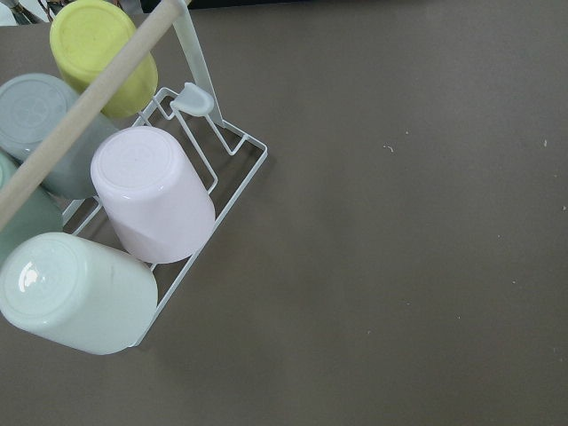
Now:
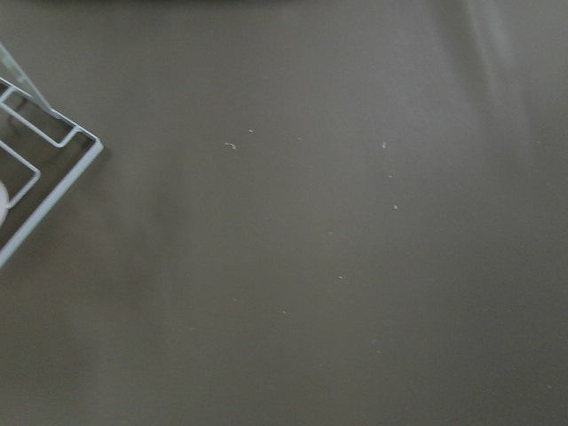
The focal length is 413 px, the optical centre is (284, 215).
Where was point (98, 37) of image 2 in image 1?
[255, 48]
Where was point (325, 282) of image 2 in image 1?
[497, 286]
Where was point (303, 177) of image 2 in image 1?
[464, 178]
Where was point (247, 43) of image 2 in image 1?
[396, 46]
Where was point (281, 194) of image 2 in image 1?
[444, 196]
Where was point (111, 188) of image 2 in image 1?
[279, 194]
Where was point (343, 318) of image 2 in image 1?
[519, 323]
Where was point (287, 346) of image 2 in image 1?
[464, 351]
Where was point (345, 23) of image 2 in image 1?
[493, 19]
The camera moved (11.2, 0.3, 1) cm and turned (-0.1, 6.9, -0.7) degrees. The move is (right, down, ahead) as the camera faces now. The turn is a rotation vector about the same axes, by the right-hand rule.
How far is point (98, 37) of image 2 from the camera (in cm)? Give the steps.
In image 1: (255, 48)
Lens distortion: small
Corrected for the turn = (255, 48) rotated by (0.1, -6.9, 0.7) degrees = (206, 44)
Disparity in x = 206 - 98 = 108 px
Pixels from centre = 206 - 284 = -78 px
Depth = (focal length * move right - pixels from centre * move ahead) / disparity = (413 * 11.2 - (-78) * 1) / 108 = (4625.6 - (-78)) / 108 = 4703.6 / 108 = 43.6 cm
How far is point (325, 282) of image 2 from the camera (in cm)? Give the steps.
In image 1: (497, 286)
Lens distortion: small
Corrected for the turn = (497, 286) rotated by (0.1, -6.9, 0.7) degrees = (437, 284)
Disparity in x = 437 - 325 = 112 px
Pixels from centre = 437 - 284 = 153 px
Depth = (focal length * move right - pixels from centre * move ahead) / disparity = (413 * 11.2 - 153 * 1) / 112 = (4625.6 - 153) / 112 = 4472.6 / 112 = 39.9 cm
